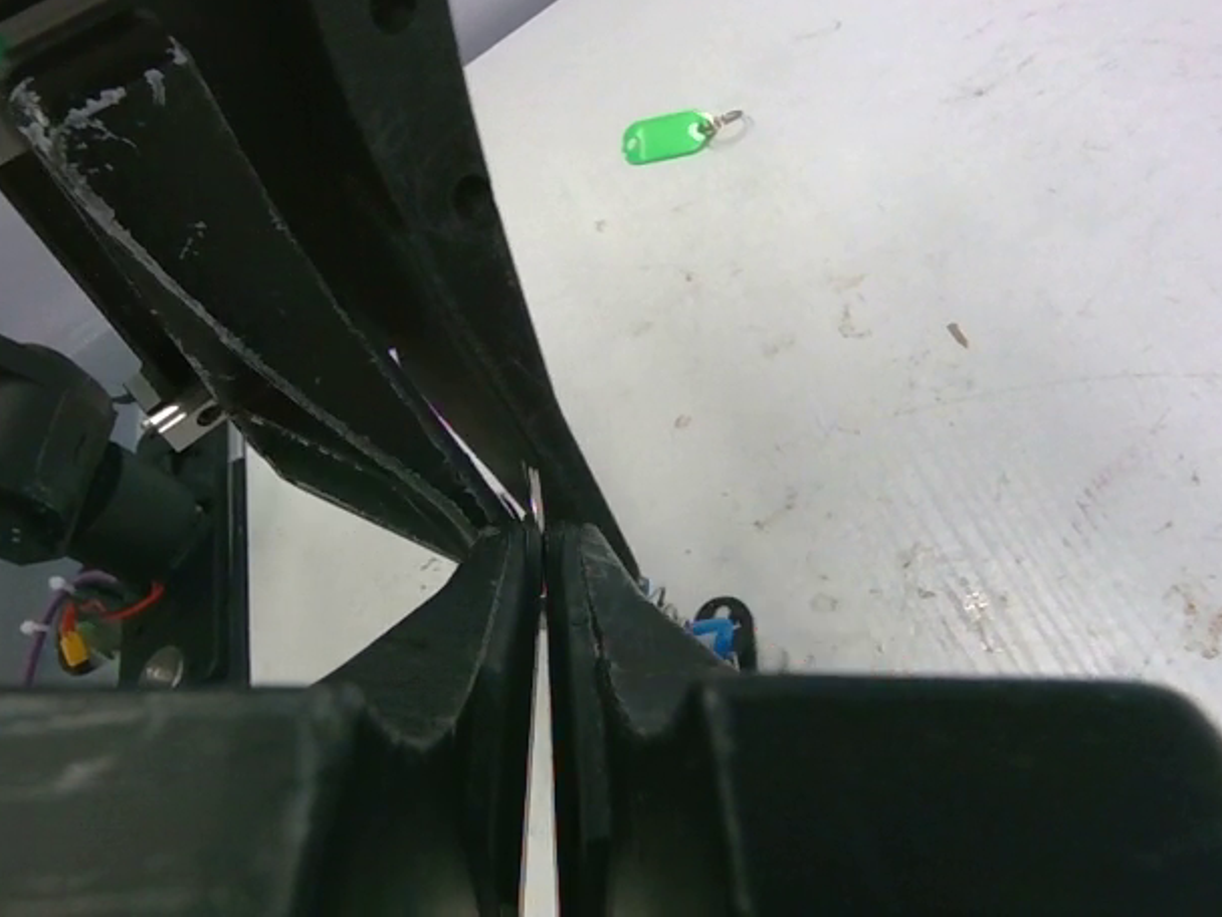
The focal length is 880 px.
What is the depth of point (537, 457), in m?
0.16
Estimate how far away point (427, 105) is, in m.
0.13
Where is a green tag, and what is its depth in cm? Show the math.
Pixel: (662, 137)
Opposite edges: (624, 145), (709, 128)
Apparent span = sqrt((709 - 624)**2 + (145 - 128)**2) = 87 px
True span ~ 4.6 cm
Depth = focal length * true span / apparent span = 880 * 4.6 / 87 = 46.5 cm
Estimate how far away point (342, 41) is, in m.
0.12
